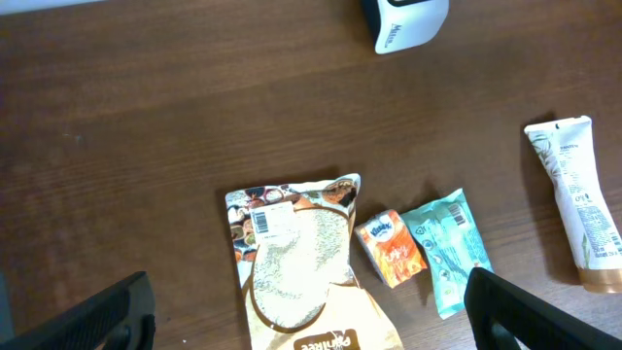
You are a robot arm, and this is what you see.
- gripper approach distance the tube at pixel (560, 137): 30.9 cm
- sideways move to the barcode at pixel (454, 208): right by 16.5 cm
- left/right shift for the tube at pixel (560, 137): right by 31.7 cm
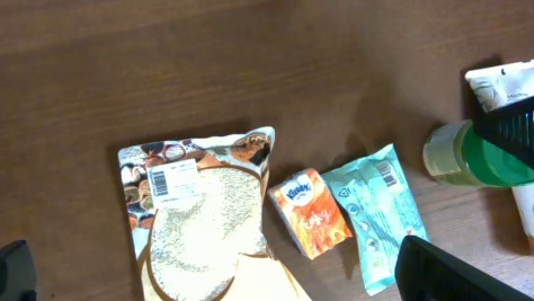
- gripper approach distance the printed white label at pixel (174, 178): 22.9 cm
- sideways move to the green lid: right by 24.0 cm
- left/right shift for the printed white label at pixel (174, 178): left by 4.3 cm
